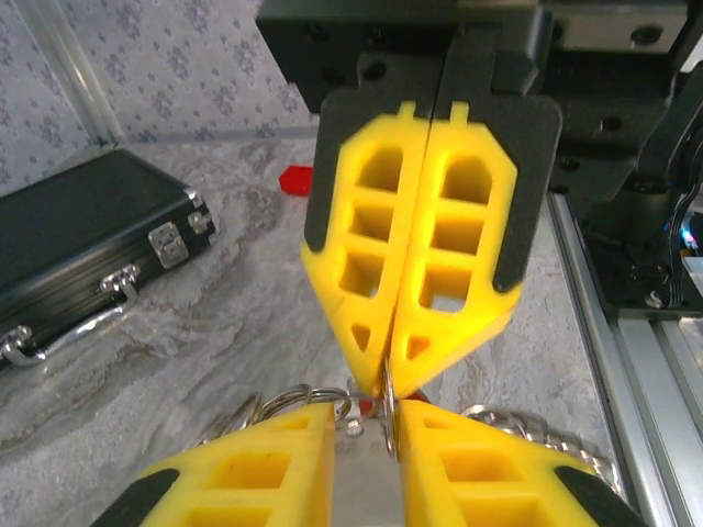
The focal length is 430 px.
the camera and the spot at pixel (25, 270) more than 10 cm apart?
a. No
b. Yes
b. Yes
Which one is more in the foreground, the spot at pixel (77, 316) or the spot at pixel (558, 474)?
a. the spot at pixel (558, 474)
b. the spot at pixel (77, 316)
a. the spot at pixel (558, 474)
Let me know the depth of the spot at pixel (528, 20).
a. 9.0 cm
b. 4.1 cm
a. 9.0 cm
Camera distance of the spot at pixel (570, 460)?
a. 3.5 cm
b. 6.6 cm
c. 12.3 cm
b. 6.6 cm
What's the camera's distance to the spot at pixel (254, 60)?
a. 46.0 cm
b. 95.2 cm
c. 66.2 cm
c. 66.2 cm
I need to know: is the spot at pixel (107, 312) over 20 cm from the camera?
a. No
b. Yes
b. Yes
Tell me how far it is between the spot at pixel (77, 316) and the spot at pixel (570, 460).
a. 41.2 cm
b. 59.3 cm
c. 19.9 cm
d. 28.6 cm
a. 41.2 cm
